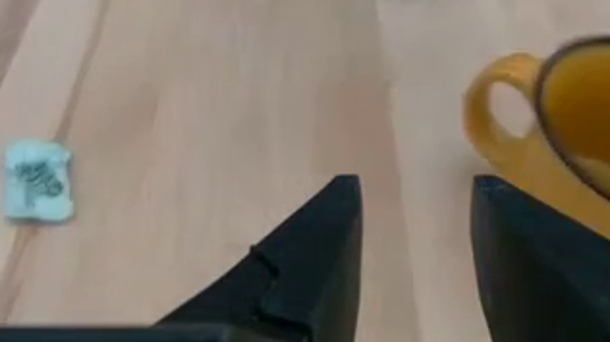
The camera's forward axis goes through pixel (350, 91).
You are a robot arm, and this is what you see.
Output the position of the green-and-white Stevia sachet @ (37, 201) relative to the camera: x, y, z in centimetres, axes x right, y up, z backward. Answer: (-15.9, -5.5, -31.2)
